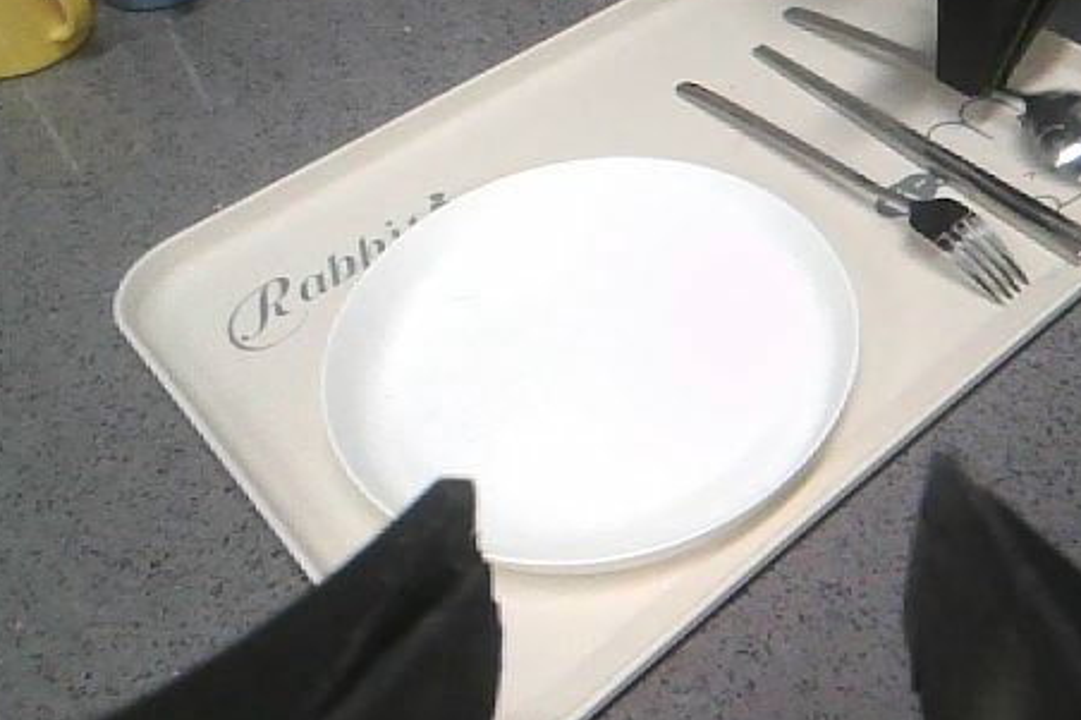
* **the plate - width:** 180 mm
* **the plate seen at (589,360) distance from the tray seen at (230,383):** 129 mm
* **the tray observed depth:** 421 mm
